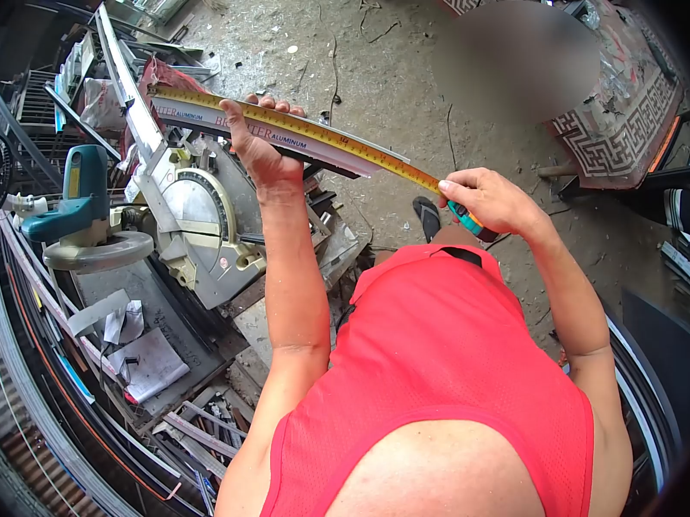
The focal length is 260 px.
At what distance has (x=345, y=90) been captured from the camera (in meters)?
1.202

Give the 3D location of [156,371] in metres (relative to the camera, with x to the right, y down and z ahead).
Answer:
(-0.503, 0.309, 0.531)

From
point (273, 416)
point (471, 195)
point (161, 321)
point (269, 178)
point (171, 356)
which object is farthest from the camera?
point (161, 321)

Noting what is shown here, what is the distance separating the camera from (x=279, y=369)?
299mm

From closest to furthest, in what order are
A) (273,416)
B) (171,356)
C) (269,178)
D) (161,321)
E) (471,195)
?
(273,416) → (471,195) → (269,178) → (171,356) → (161,321)

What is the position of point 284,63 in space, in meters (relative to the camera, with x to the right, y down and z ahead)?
(-0.337, -1.159, 1.218)

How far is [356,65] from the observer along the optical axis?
1.149 metres

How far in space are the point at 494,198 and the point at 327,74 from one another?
137.0 cm

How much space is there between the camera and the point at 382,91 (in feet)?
3.813

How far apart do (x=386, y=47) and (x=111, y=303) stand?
164.5 cm

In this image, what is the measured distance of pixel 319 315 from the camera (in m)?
0.351

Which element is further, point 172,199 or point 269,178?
point 172,199

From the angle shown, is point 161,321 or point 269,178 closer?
point 269,178

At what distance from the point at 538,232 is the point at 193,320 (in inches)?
33.29

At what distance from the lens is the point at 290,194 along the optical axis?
1.053ft

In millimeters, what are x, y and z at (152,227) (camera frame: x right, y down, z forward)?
(-555, -90, 612)

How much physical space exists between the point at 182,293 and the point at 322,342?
0.563 m

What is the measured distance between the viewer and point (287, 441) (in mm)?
171

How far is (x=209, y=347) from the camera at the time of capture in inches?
27.69

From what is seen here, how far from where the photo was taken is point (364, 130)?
4.077ft

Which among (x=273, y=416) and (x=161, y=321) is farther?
(x=161, y=321)

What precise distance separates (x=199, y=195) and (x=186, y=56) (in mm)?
1802

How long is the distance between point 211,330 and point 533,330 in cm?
171.5
